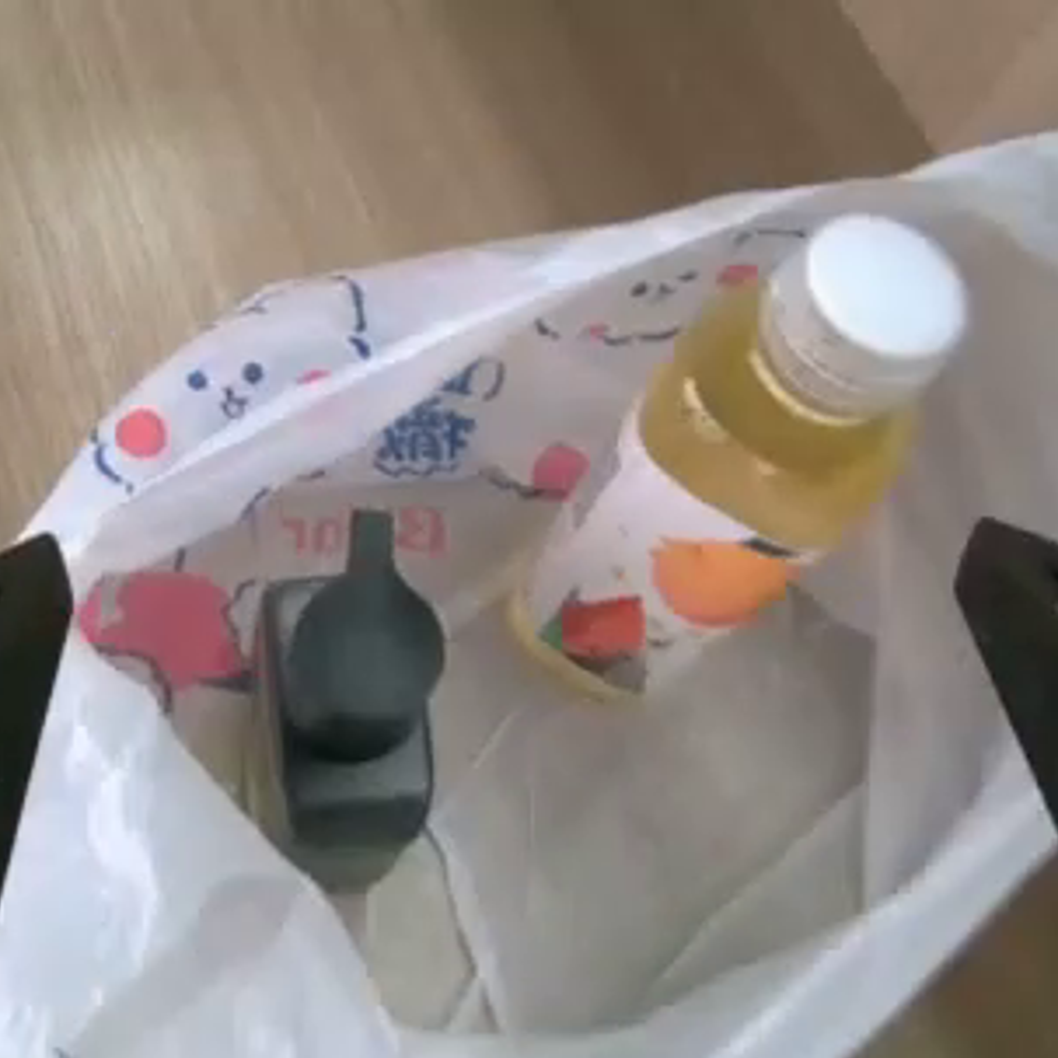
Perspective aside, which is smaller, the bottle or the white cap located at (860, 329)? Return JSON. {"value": "white cap"}
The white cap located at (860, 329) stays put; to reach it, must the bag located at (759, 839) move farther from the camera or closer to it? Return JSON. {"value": "closer"}
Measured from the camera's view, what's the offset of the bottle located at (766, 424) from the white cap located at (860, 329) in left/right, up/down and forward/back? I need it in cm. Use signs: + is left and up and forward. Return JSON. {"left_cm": 1.1, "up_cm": -1.5, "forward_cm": 2.7}
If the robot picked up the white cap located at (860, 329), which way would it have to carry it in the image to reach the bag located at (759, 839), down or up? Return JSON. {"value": "down"}
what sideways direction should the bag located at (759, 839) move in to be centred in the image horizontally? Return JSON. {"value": "left"}
